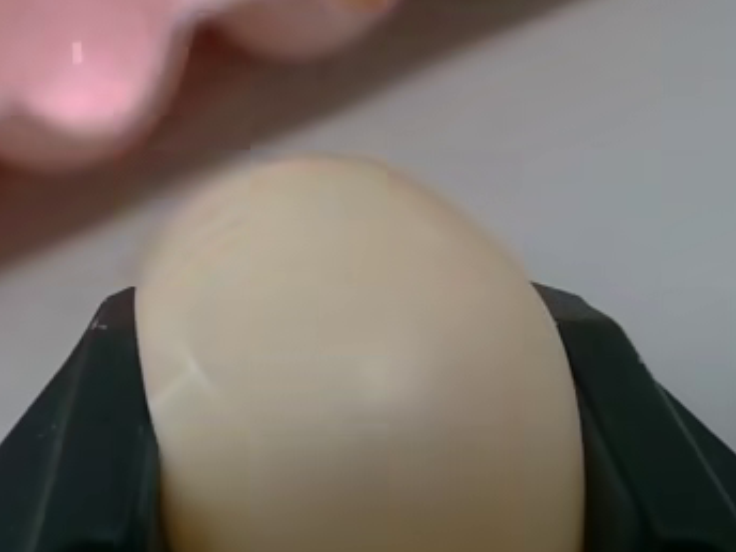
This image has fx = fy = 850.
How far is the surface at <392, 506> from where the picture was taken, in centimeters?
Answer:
6.4 cm.
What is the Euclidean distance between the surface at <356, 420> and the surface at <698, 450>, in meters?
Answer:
0.029 m.
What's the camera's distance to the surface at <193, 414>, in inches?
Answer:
2.6 in.
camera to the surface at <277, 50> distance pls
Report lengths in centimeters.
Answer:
14.0 cm.
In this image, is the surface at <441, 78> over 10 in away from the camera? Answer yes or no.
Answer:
No.
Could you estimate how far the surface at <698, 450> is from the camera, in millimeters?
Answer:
72 mm.
